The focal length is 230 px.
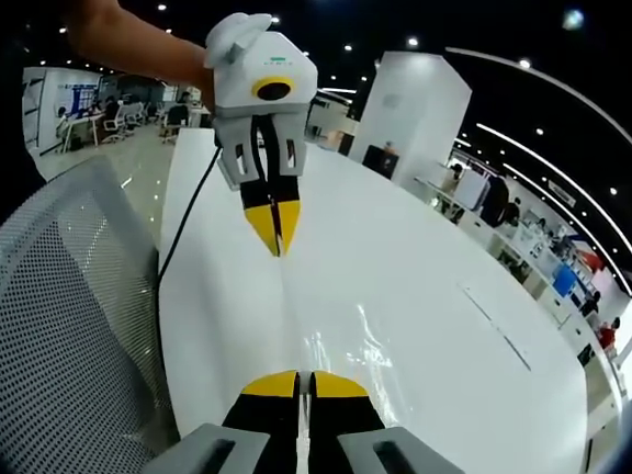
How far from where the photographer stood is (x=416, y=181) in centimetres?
266.0

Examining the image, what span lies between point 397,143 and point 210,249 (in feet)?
8.760

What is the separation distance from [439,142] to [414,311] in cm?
293.5

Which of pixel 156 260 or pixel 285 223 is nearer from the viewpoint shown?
pixel 285 223

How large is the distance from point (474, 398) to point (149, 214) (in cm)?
224.0

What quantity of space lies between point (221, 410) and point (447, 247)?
0.771 m

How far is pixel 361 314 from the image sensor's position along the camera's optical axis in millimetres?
302

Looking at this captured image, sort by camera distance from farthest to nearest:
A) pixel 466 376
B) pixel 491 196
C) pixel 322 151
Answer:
pixel 491 196 > pixel 322 151 > pixel 466 376

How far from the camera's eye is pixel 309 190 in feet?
2.253

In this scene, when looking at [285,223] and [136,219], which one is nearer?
[285,223]

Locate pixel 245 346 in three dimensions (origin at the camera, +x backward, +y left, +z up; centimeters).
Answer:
(-20.7, 7.1, -10.9)

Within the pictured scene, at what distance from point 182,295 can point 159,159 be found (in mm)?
3581

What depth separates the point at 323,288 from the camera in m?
0.326

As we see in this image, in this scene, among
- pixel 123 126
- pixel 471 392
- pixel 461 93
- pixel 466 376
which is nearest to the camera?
pixel 471 392

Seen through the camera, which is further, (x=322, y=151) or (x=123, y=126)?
(x=123, y=126)

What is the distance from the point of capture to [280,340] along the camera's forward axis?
8.94 inches

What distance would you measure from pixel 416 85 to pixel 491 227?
176.3 centimetres

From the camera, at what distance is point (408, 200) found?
3.609 ft

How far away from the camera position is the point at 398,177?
256.0 cm

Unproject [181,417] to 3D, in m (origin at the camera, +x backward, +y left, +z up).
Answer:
(-0.120, 0.107, -0.143)

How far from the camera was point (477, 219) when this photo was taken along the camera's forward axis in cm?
190.6

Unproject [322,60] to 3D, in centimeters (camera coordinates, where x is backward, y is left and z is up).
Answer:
(-426.7, -20.5, 411.7)

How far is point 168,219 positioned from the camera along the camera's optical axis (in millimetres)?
343
